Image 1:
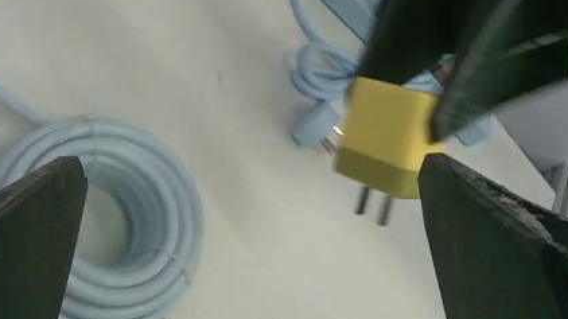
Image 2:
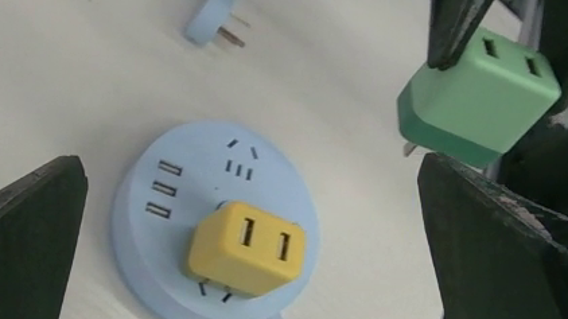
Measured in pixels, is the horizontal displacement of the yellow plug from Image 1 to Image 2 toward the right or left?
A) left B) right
A
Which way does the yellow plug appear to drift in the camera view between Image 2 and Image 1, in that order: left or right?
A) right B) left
A
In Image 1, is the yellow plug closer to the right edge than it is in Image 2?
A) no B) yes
B
